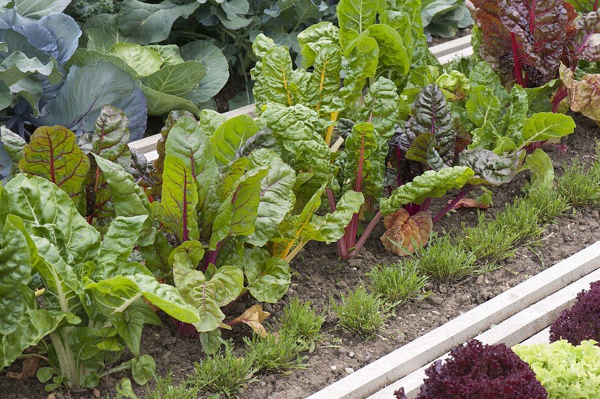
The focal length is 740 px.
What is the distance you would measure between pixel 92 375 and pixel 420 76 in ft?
5.83

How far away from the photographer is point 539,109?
10.7 ft

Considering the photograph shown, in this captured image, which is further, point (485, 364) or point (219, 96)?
point (219, 96)

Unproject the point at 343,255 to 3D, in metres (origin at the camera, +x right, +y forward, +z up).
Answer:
(0.16, 2.69, -0.20)

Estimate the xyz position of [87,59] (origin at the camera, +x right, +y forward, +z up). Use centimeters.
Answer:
(-89, 310, 59)

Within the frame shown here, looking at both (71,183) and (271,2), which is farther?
(271,2)

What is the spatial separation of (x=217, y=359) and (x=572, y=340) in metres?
1.08

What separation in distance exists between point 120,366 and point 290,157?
0.85 meters

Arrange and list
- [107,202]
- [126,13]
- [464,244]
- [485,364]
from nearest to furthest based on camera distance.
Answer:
1. [485,364]
2. [107,202]
3. [464,244]
4. [126,13]

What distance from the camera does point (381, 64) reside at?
2.97 m

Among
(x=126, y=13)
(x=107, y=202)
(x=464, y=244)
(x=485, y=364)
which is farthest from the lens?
(x=126, y=13)

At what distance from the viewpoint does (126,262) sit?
1.93 metres

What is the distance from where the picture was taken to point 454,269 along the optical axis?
256 cm

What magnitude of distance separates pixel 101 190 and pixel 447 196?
1483mm

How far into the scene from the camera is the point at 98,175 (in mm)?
2282

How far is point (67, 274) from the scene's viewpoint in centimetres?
181

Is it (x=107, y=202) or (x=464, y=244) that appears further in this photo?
(x=464, y=244)

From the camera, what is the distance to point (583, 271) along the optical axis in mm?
2663

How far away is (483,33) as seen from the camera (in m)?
3.16

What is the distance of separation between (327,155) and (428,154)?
1.29 ft

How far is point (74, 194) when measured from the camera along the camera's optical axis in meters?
2.18

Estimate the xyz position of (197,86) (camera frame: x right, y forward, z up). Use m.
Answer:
(-0.47, 3.38, 0.52)

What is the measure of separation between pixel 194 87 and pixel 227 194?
4.19ft
